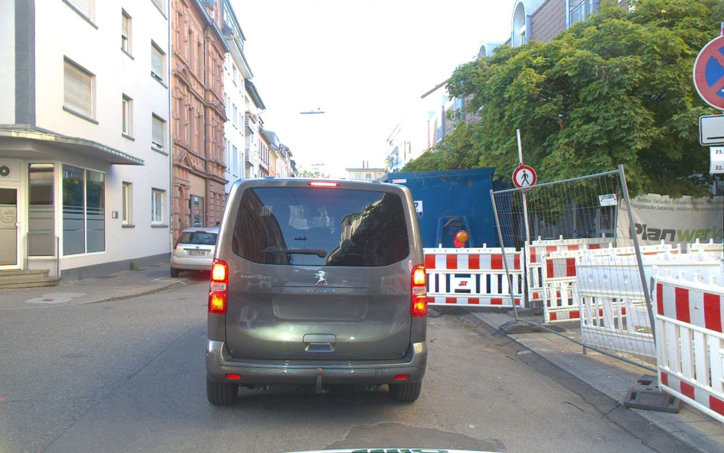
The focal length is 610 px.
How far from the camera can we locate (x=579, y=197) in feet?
34.1

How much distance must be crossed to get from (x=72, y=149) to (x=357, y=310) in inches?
536

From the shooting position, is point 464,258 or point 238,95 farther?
point 238,95

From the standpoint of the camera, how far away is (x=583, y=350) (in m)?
7.29

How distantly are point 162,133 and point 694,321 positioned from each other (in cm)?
2410

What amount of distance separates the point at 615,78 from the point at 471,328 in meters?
4.38

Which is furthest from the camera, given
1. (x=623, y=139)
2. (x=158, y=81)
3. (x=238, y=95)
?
(x=238, y=95)

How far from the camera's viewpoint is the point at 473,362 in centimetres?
714

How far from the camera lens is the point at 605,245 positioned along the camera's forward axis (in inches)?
410

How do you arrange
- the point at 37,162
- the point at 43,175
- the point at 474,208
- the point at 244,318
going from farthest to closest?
1. the point at 43,175
2. the point at 37,162
3. the point at 474,208
4. the point at 244,318

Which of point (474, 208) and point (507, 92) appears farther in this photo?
point (474, 208)

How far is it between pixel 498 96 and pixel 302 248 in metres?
7.55

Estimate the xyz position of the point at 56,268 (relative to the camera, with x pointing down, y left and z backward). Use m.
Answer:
(1.11, 7.95, -15.54)

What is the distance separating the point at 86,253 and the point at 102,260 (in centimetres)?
117

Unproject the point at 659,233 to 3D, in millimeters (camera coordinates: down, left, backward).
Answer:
(185, -5093, -10633)

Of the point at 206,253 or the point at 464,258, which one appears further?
the point at 206,253

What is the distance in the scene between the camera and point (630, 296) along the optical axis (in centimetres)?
642

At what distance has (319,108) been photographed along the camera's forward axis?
108 ft

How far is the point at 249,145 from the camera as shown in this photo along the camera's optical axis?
54266 millimetres

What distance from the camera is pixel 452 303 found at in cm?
1289

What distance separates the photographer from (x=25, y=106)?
14.0 m

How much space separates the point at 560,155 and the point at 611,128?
2.84ft

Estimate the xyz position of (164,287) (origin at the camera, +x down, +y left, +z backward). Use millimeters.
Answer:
(1552, 5155, -15475)
